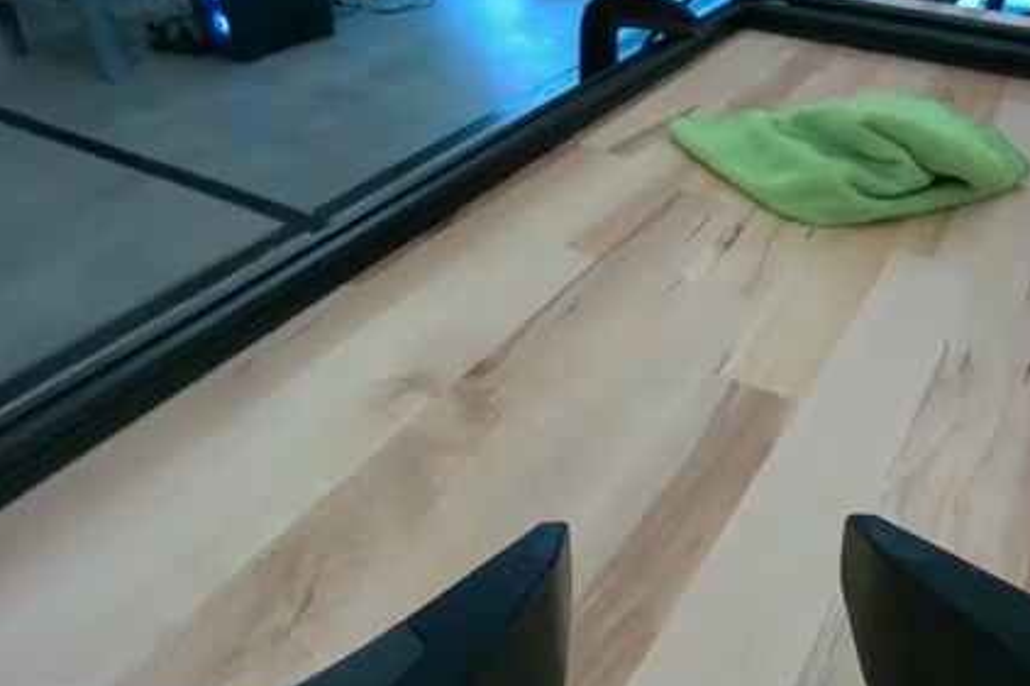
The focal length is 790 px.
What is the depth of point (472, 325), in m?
0.367
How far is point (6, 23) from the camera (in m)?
3.057
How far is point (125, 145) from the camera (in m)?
2.462
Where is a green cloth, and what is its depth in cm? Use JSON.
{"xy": [879, 155], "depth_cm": 42.9}
